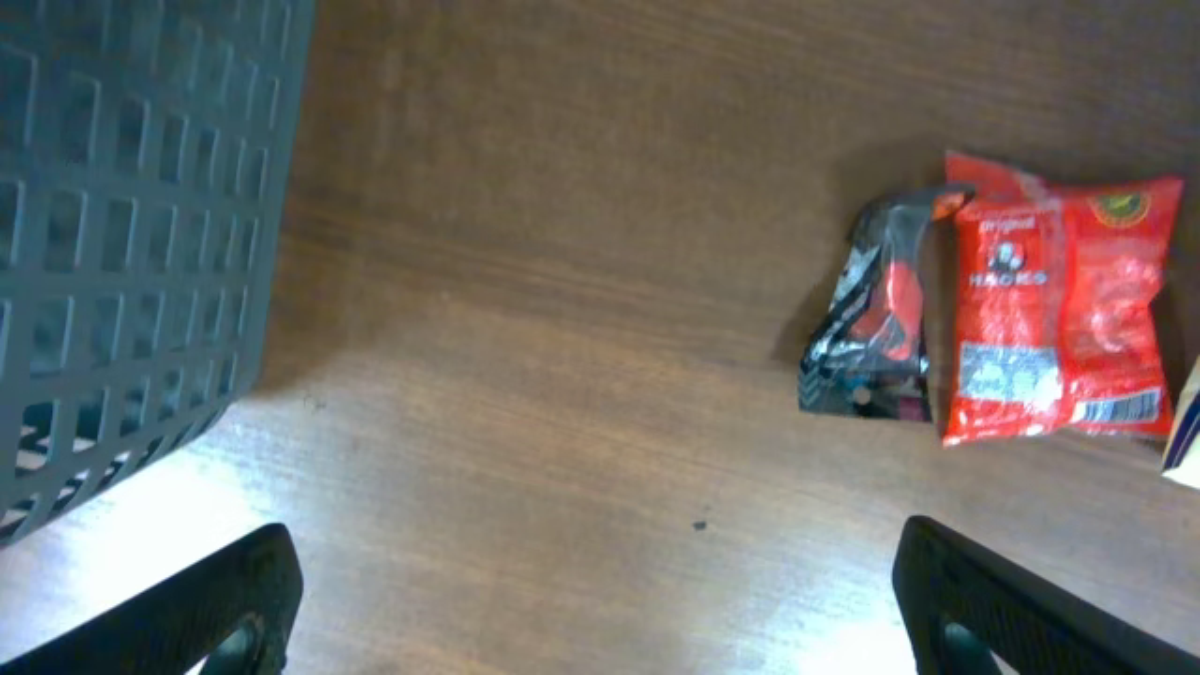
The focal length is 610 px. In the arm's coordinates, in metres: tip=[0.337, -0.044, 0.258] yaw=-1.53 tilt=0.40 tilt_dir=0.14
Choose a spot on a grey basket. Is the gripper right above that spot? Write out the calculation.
Grey basket: at (152, 83)
Going straight down, the gripper lands at: (619, 367)
Error right in the picture ≈ -0.173 m
Error up in the picture ≈ 0.119 m
Picture right, in the arm's axes = (cos(yaw), sin(yaw)) = (cos(-1.53), sin(-1.53)) = (0.041, -0.999)
Picture up, in the arm's axes = (-sin(yaw), cos(yaw)) = (0.999, 0.041)
Move = error right × picture right + error up × picture up = -0.173 × (0.041, -0.999) + 0.119 × (0.999, 0.041) = (0.112, 0.178) m
New position = tip + move = (0.337, -0.044) + (0.112, 0.178) = (0.449, 0.134) m
Distance to move = √(0.112² + 0.178²) = 0.210 m
Lined up (within 0.02 m)? 0.210 ≥ 0.02, so no
